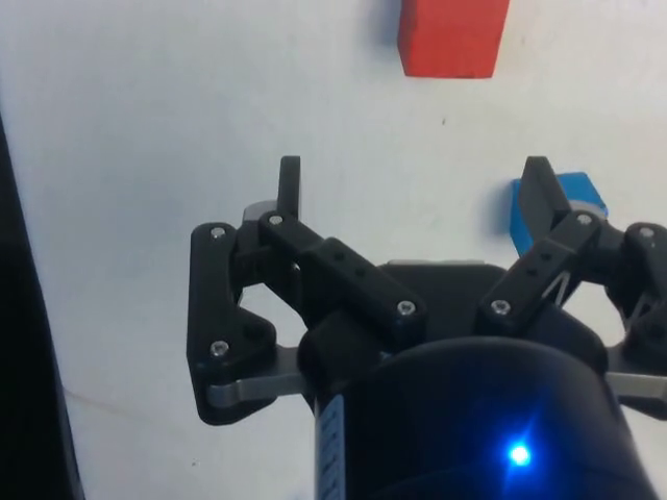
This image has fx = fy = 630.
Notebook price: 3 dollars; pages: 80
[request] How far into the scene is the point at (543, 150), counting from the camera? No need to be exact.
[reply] Around 45 cm
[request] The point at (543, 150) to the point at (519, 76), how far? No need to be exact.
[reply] Around 6 cm
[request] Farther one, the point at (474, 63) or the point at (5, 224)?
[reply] The point at (5, 224)
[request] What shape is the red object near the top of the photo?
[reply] a block or cube
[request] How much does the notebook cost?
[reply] The notebook costs 3 dollars.
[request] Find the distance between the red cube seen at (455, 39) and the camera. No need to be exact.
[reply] Around 34 cm
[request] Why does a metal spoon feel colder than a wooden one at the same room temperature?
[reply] Metal conducts heat away from your hand faster than wood does.
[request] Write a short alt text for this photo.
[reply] A black robot gripper with open fingers above a white surface with a red block and a blue block.
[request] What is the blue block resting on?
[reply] a white surface
